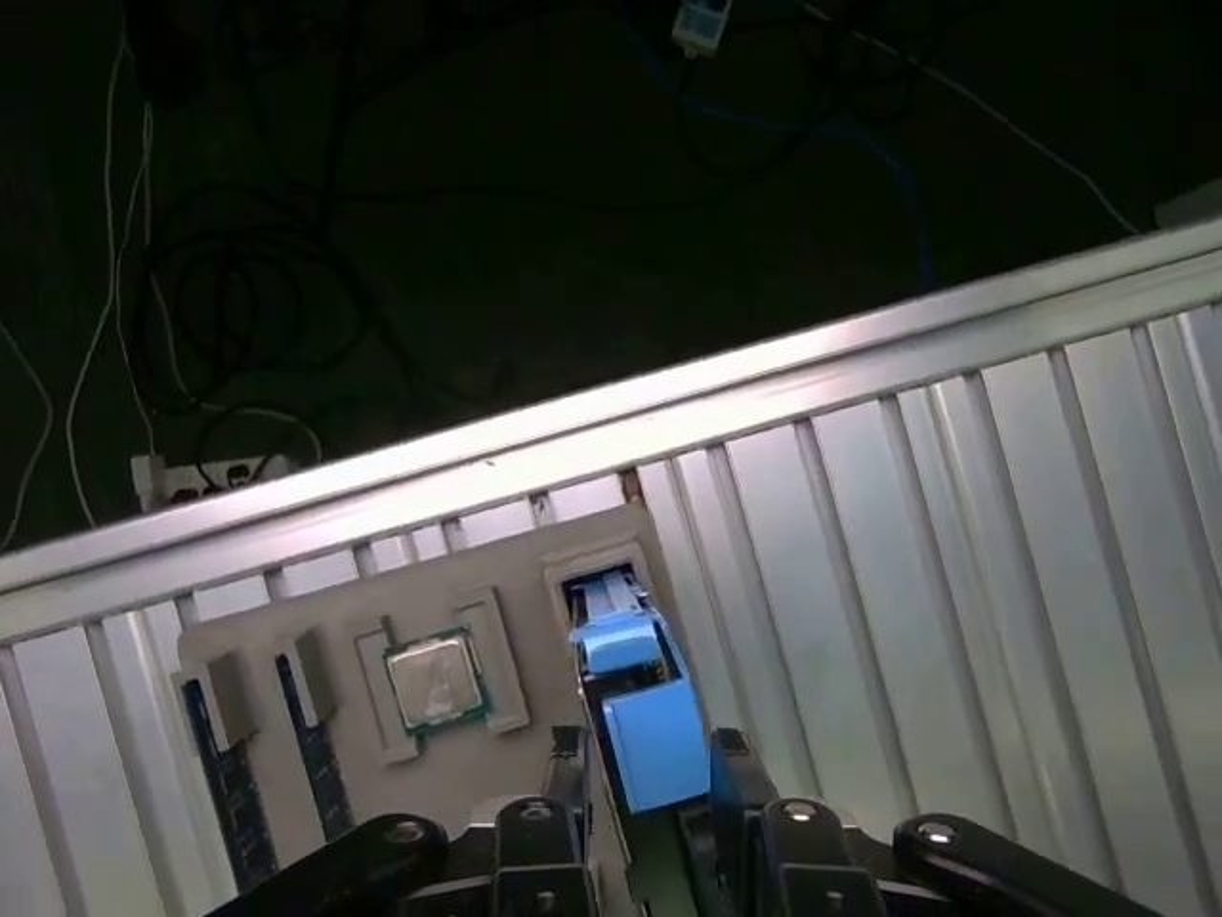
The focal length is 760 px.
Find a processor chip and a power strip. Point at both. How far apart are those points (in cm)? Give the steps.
Processor chip: at (434, 677), depth: about 30.5 cm
Power strip: at (163, 486), depth: about 113.2 cm
Offset in the image plane: about 60.8 cm
Depth offset = 113.2 - 30.5 = 82.7 cm
Total distance = sqrt(offset in the image plane^2 + depth offset^2) = sqrt(60.8^2 + 82.7^2) = 102.6 cm
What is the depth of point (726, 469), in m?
0.332
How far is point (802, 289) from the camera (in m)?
1.175
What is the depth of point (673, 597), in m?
0.326
